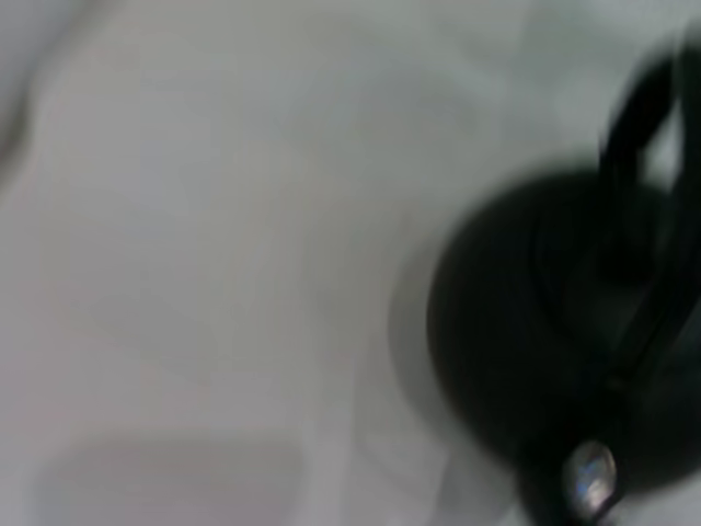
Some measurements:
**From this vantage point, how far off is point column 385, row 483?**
29.0 cm.

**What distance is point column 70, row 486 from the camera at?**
28.4 cm.

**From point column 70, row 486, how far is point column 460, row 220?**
22.7 cm.

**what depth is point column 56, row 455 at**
29.0 cm.

